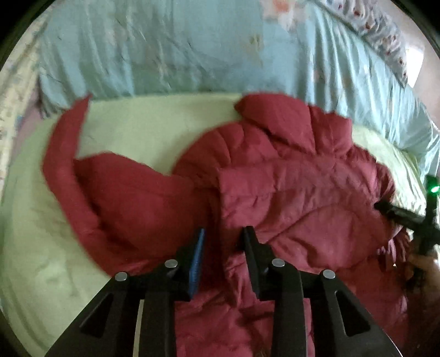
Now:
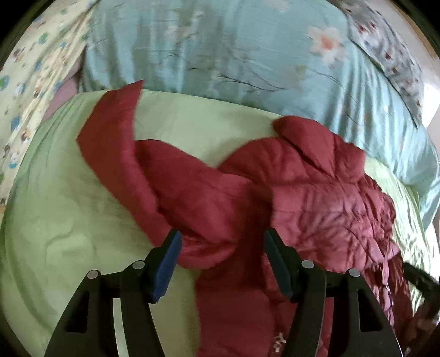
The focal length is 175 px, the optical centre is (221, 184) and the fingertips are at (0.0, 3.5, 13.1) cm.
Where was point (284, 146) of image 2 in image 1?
[246, 129]
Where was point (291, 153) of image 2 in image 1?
[256, 135]
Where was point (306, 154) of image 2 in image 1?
[275, 133]
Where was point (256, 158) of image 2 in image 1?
[210, 148]
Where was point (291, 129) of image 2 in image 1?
[253, 108]
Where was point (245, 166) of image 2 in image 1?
[196, 160]
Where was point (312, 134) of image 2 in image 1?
[281, 109]
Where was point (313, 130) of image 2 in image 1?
[282, 104]
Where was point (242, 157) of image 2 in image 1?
[195, 151]
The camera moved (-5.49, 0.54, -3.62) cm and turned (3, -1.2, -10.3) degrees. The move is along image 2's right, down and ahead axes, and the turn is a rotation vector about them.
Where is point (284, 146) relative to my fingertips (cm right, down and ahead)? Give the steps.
Match in image 1: (246, 129)
Lens distortion: too large to triangulate
Depth ≈ 25.5 cm
Right of the camera ≈ 9.8 cm
Down from the camera ≈ -5.8 cm
From the fingertips = (right, down, depth) − fingertips = (9.8, -5.8, 25.5) − (0.0, 3.5, 13.1) = (9.8, -9.3, 12.4) cm
Between the fingers? no
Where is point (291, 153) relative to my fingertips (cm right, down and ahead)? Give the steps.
Match in image 1: (256, 135)
Lens distortion: too large to triangulate
Depth ≈ 24.7 cm
Right of the camera ≈ 10.7 cm
Down from the camera ≈ -4.6 cm
From the fingertips = (right, down, depth) − fingertips = (10.7, -4.6, 24.7) − (0.0, 3.5, 13.1) = (10.7, -8.1, 11.6) cm
Between the fingers? no
